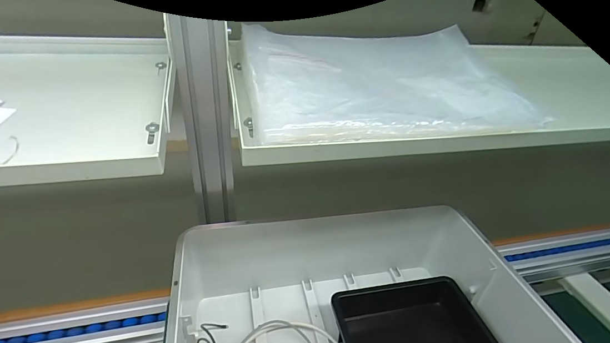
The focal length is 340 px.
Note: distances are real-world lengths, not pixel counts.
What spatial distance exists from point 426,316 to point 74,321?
2.624 feet

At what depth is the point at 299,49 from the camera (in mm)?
548

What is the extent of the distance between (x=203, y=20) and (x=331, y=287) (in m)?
0.649

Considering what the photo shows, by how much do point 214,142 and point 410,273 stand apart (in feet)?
1.980

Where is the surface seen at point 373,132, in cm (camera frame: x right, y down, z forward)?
(8.4, -4.8, 41.8)

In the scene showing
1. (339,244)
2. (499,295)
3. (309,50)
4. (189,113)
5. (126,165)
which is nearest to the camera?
(126,165)

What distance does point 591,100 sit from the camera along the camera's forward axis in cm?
98.3

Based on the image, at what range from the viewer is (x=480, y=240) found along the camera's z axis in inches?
28.06

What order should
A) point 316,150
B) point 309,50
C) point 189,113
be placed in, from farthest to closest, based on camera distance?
point 189,113 → point 309,50 → point 316,150

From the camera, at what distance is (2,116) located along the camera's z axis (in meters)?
0.424

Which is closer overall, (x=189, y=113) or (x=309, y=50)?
(x=309, y=50)

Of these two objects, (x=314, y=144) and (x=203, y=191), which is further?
(x=203, y=191)

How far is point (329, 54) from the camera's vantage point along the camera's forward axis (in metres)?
0.562

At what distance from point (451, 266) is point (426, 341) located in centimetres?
17.9

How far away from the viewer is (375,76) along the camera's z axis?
54.0 cm

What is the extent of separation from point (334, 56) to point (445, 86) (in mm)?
183

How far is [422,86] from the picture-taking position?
528 mm

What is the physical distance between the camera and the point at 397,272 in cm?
89.2

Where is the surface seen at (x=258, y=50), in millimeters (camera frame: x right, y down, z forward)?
(-69, -181, 503)

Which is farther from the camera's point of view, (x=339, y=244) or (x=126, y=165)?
(x=339, y=244)

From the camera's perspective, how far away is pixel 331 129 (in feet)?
1.279

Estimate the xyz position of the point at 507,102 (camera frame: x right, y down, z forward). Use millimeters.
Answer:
(301, -103, 503)

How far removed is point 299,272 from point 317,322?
0.457 feet
